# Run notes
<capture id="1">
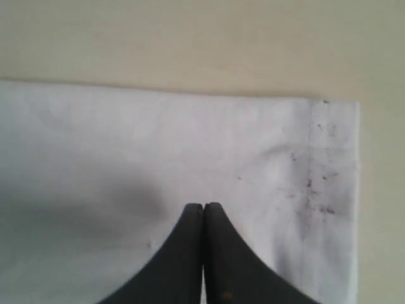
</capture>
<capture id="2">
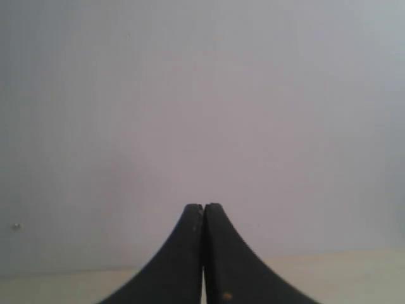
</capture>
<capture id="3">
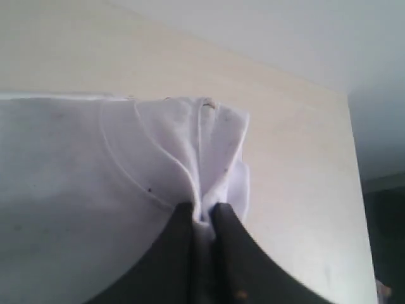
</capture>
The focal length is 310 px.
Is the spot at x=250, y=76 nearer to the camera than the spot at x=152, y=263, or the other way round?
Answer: The spot at x=152, y=263.
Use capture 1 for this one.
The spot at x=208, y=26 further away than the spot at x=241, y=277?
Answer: Yes.
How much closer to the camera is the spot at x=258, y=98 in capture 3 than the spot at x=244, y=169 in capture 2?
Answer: 19.1 centimeters.
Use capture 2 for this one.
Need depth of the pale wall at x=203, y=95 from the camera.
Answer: Roughly 60.8 centimeters.
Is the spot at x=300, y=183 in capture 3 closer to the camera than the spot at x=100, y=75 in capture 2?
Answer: Yes.
